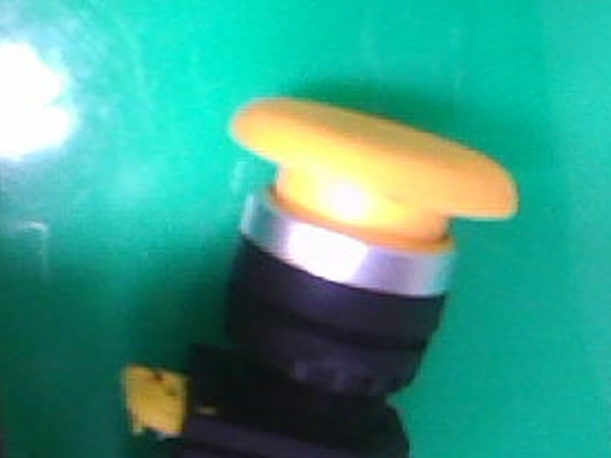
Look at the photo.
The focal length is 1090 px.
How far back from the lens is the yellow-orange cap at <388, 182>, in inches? 4.6
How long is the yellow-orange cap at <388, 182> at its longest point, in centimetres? 3.1
